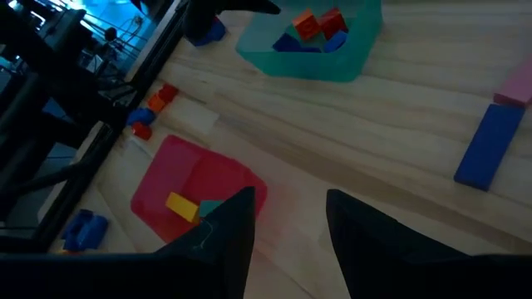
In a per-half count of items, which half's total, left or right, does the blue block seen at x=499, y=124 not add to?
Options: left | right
left
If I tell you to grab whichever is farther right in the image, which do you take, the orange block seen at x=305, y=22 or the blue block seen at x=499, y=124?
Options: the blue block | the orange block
the blue block
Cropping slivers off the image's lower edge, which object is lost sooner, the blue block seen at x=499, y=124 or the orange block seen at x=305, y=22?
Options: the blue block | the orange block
the blue block
